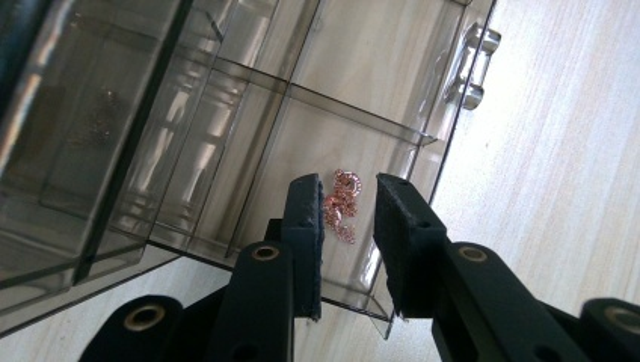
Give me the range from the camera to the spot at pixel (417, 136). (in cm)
15.1
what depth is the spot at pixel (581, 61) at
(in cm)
15.7
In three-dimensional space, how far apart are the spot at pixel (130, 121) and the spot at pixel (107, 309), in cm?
11.0
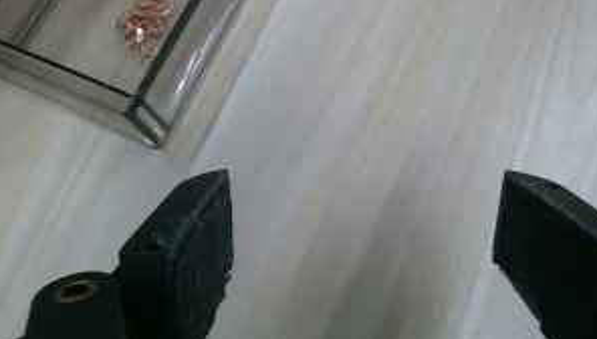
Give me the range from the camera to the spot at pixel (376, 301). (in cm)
13.8
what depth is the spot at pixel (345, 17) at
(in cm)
16.5
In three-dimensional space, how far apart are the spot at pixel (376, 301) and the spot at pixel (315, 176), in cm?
4.5
